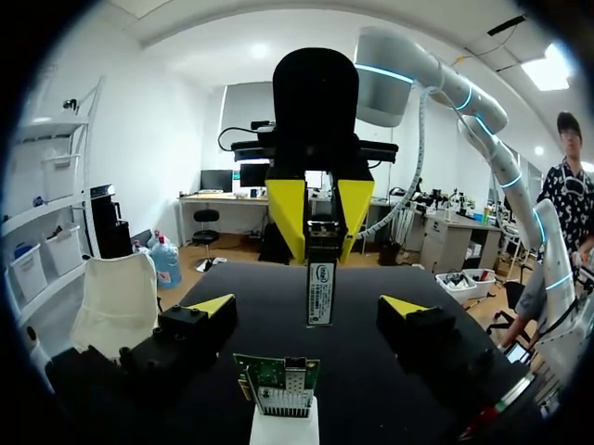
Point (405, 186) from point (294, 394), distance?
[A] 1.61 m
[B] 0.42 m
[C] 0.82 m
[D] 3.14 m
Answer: [D] 3.14 m
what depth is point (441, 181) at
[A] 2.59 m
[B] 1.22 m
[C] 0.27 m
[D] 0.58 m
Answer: [A] 2.59 m
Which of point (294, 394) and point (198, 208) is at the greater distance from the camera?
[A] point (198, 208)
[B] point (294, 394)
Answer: [A] point (198, 208)
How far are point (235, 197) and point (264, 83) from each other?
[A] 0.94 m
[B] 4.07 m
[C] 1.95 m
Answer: [C] 1.95 m
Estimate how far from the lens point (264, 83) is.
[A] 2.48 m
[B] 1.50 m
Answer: [A] 2.48 m
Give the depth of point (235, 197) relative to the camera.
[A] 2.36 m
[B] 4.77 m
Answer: [A] 2.36 m
